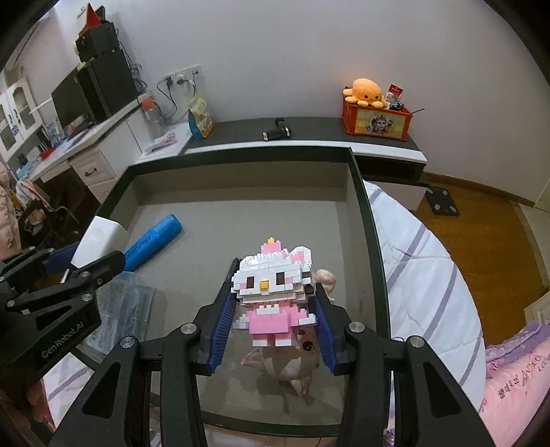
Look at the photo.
### What's the 3D distance the point at (251, 195) to the point at (131, 328) (millimetres)? Roughly is fine. Say it as you would aloud.
One hundred eighty-four millimetres.

### What's the 3D distance the point at (394, 172) to the point at (254, 330) (millimetres)? Roughly is fine. Say it as you would aloud.
One thousand fourteen millimetres.

### What's the 3D distance the point at (219, 162) to the blue marker @ (155, 241) (millimetres)? Roughly is fine. Say it as you would aloud.
One hundred ten millimetres.

### What's the 3D distance the point at (194, 368) to the point at (208, 231) (millimetres)? Roughly is fine. Say it as you would aloud.
One hundred sixty-six millimetres.

### I want to know how far the blue marker @ (155, 241) is from the camera. Give it in millimetres. Roughly is fine. Say it as you would aloud.
One hundred ninety-nine millimetres.

